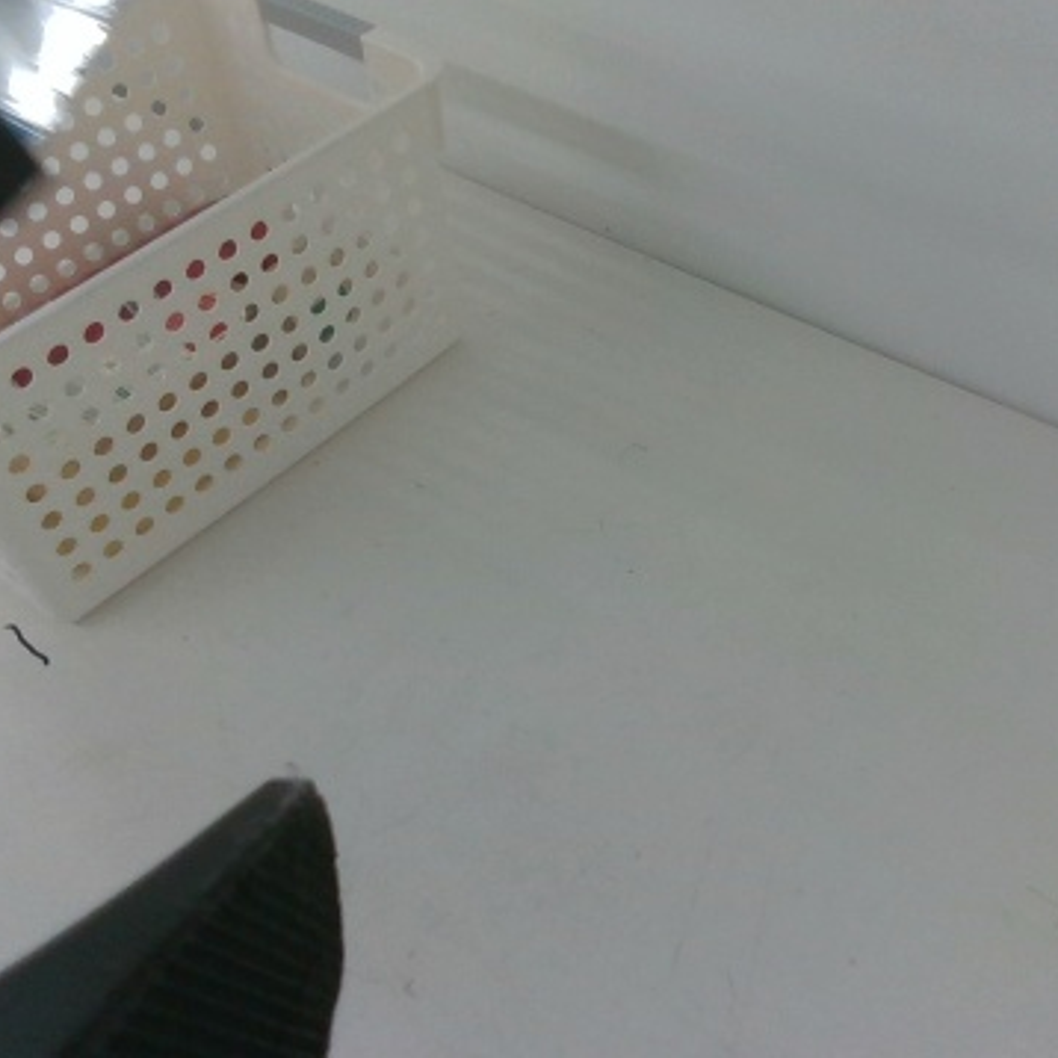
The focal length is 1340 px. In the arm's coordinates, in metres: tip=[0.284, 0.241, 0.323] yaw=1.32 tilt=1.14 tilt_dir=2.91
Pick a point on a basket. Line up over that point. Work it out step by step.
Basket: at (75, 418)
Where the gripper would land: below the image
Gap right in the image ≈ -0.237 m
Gap up in the image ≈ 0.314 m
Image right, in the arm's axes = (cos(yaw), sin(yaw)) = (cos(1.32), sin(1.32)) = (0.248, 0.969)
Image up, in the arm's axes = (-sin(yaw), cos(yaw)) = (-0.969, 0.248)
Move = gap right × image right + gap up × image up = -0.237 × (0.248, 0.969) + 0.314 × (-0.969, 0.248) = (-0.363, -0.152) m
New position = tip + move = (0.284, 0.241) + (-0.363, -0.152) = (-0.079, 0.089) m
Distance to move = √((-0.363)² + (-0.152)²) = 0.394 m
Lined up already (within 0.02 m)? 0.394 ≥ 0.02, so no
